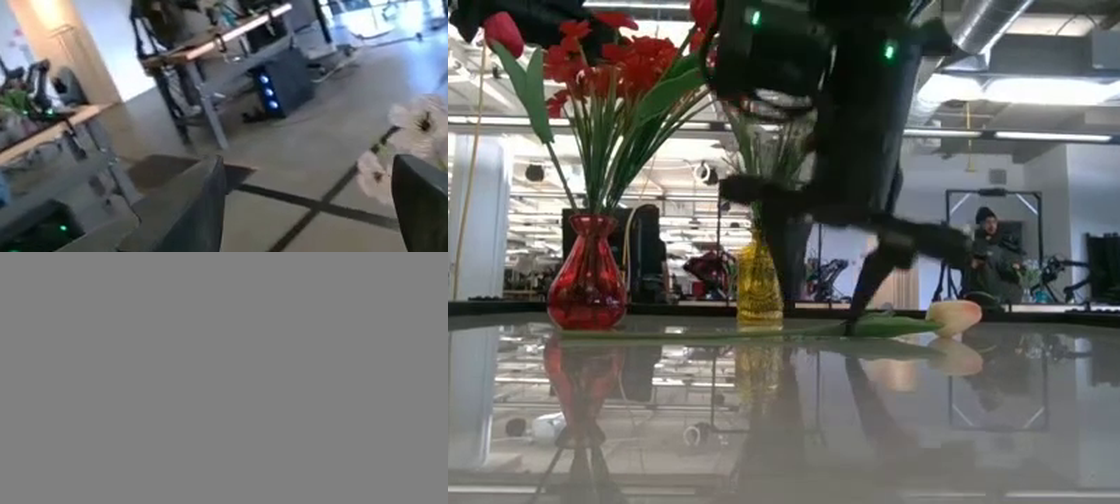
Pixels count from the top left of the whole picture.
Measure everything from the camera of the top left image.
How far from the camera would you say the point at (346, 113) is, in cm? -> 309.1
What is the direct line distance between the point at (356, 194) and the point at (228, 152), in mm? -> 1317
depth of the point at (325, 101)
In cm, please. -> 345.0
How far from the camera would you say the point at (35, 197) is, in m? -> 2.461
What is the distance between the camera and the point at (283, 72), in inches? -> 136.6
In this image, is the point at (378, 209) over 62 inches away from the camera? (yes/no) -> yes
